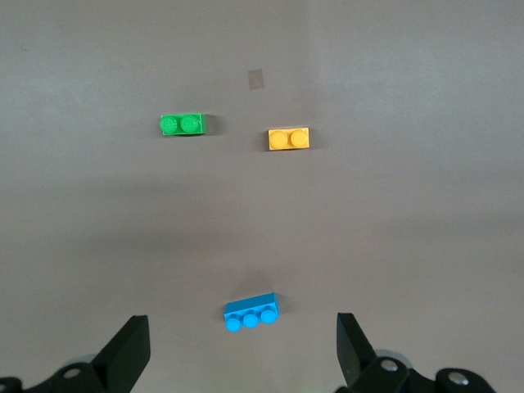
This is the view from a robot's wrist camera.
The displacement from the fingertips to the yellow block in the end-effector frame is 5.2 centimeters right, 12.8 centimeters up and 34.2 centimeters forward.
